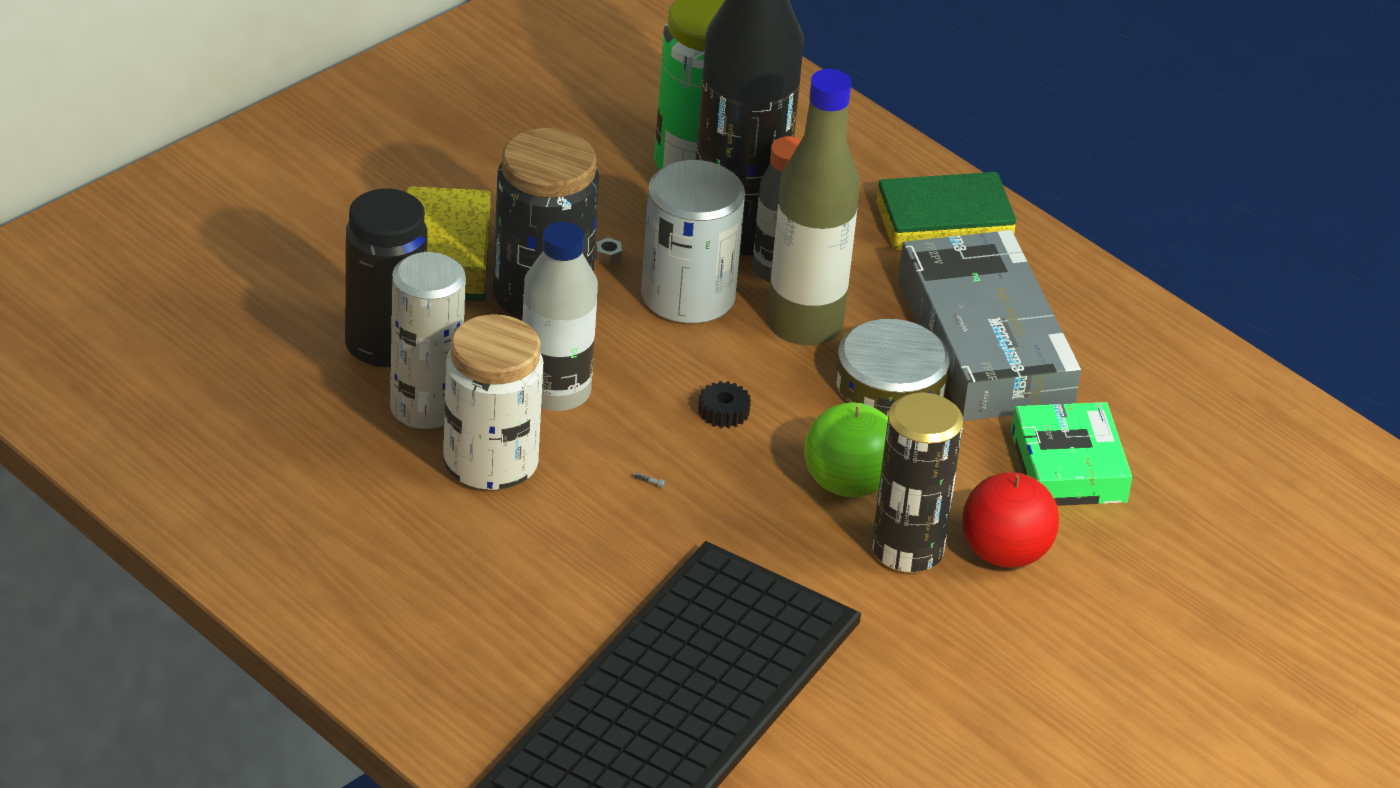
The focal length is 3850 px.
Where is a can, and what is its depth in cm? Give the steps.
Location: (692, 241)
Edges: (686, 323), (699, 160)
Span in the image = √((699 − 686)² + (323 − 160)²) = 164 px
Physical span ≈ 12.7 cm
Depth = focal length × physical span / span in the image = 3850 × 12.7 / 164 = 298.1 cm
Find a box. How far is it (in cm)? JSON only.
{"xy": [989, 323], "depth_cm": 295.3}
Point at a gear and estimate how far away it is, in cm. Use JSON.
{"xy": [724, 404], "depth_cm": 290.0}
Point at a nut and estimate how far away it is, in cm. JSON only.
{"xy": [608, 251], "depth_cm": 303.7}
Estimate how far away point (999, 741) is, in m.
2.668
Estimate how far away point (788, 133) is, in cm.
300.3
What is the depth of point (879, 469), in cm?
281.5
